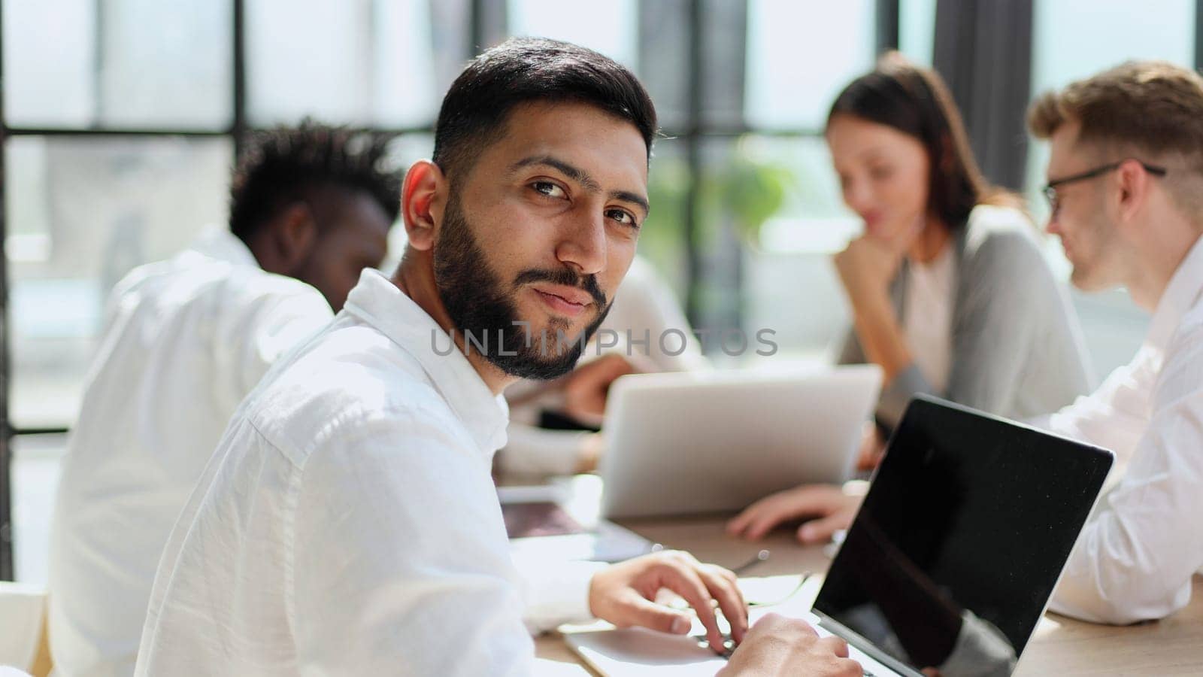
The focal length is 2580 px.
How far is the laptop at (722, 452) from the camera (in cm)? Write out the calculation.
Edge pixels: (602, 436), (872, 422)
Physical size: about 24.1 cm
Apparent size = sqrt((872 - 602)^2 + (436 - 422)^2) = 270 px
Depth = focal length * physical size / apparent size = 2580 * 24.1 / 270 = 230.3 cm
